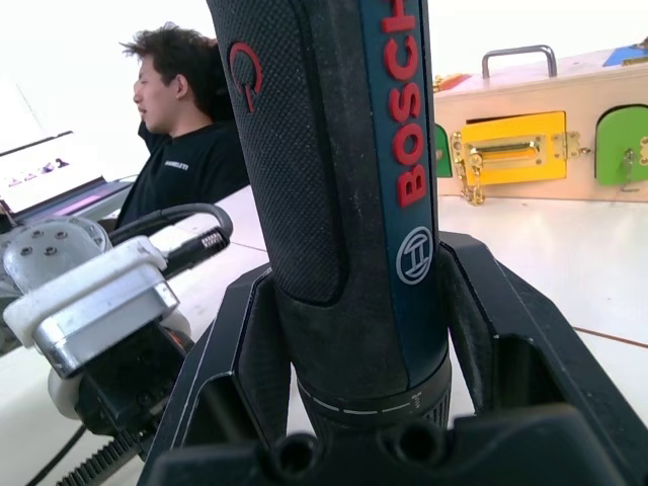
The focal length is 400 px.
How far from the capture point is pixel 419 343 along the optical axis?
0.077 meters

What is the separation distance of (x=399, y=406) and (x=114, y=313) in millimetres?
94

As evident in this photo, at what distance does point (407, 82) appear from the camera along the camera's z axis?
0.062 metres

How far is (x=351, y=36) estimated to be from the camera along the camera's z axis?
0.056m

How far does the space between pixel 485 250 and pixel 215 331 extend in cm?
5.3

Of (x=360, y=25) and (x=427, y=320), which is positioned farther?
(x=427, y=320)

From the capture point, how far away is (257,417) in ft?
0.215

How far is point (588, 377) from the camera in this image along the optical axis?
2.23 inches

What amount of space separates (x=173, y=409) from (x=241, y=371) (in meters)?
0.012

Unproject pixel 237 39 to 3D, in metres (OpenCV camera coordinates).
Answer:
(-0.014, -0.032, 0.062)

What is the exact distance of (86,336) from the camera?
121mm

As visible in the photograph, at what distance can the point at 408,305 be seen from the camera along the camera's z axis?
0.073 m

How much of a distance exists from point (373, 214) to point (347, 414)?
0.148 ft

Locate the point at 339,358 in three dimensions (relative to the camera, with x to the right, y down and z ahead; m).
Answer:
(0.003, 0.023, 0.078)

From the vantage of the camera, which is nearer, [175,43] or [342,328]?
[342,328]

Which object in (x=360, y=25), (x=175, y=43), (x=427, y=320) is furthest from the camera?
(x=175, y=43)

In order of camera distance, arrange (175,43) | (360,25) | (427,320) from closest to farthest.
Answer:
1. (360,25)
2. (427,320)
3. (175,43)

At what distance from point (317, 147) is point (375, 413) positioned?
5.5cm

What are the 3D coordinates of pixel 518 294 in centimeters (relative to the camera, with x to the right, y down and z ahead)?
(3.2, 0.9, 6.6)

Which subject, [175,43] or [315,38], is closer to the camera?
[315,38]

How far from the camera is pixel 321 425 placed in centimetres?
9.0

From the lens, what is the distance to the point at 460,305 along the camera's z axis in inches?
2.79
